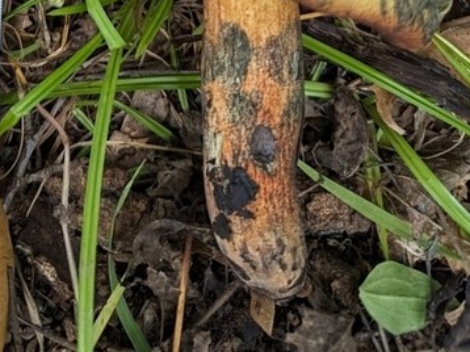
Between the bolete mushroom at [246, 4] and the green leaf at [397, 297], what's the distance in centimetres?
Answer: 11.8
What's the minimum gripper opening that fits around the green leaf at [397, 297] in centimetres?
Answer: 2.2
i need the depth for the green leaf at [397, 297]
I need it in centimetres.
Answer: 38.3
